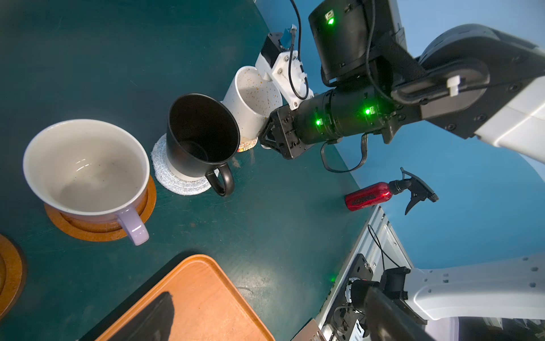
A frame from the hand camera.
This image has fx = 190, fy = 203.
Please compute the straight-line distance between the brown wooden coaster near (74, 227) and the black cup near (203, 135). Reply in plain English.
roughly 18.4 centimetres
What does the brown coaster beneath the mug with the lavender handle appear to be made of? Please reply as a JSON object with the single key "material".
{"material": "wood"}
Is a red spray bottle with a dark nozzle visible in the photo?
Yes, a red spray bottle with a dark nozzle is visible.
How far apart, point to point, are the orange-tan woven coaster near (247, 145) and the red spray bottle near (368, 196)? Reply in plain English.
~33.1 centimetres
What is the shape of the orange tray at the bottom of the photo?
Rectangular with rounded corners
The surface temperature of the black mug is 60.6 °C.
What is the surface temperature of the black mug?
The surface temperature of the black mug is 60.6 °C.
